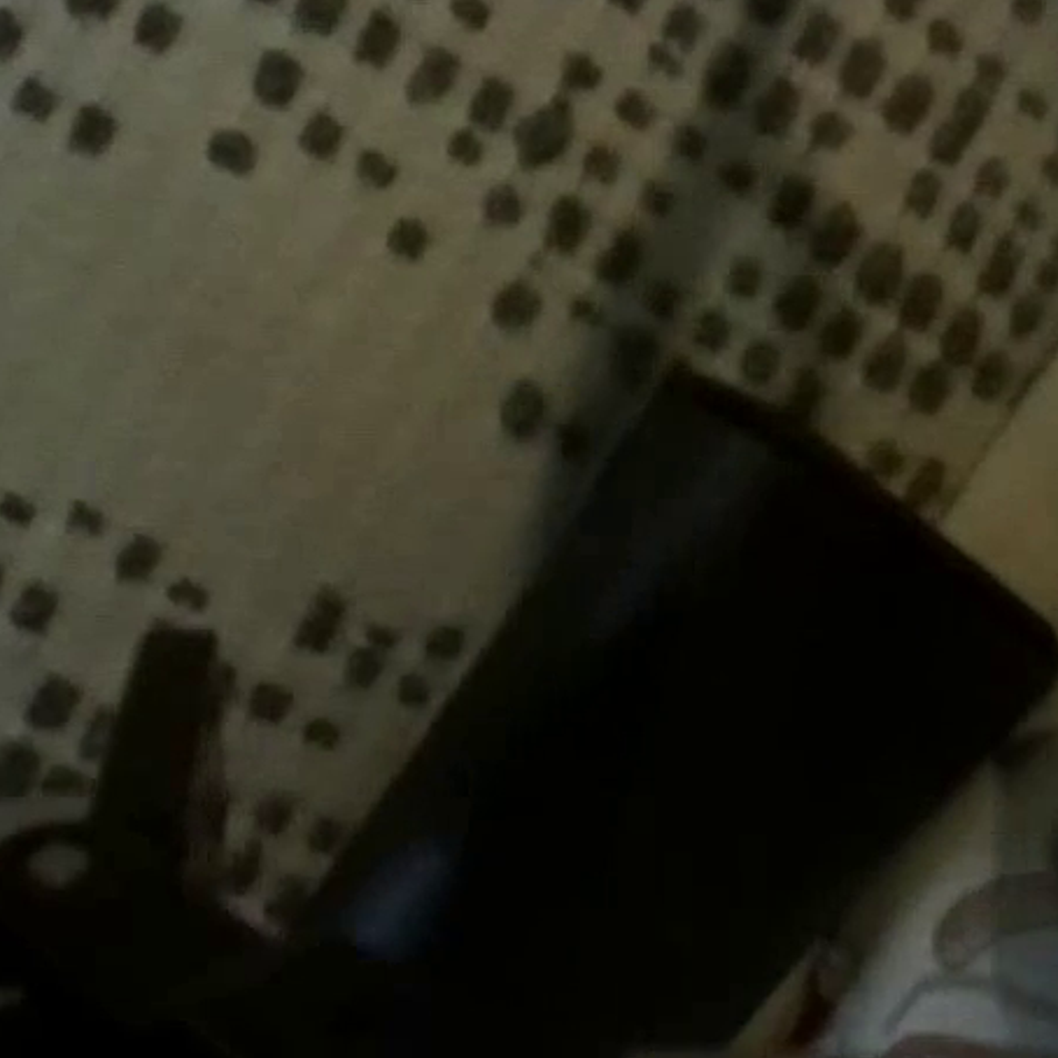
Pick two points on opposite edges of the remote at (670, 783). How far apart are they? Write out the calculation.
Actual size ~ 4.4 cm
Edge pixels: (485, 651), (836, 901)
Size in pixels = sqrt((836 - 485)**2 + (901 - 651)**2) = 431 px
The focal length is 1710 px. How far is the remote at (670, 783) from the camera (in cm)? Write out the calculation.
Depth = focal length * actual size / size in pixels = 1710 * 4.4 / 431 = 17.5 cm
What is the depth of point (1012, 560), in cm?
19.2
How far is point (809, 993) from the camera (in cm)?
18.3
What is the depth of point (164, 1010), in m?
0.094
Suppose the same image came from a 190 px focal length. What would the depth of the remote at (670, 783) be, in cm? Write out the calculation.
Depth = focal length * actual size / size in pixels = 190 * 4.4 / 431 = 1.9 cm
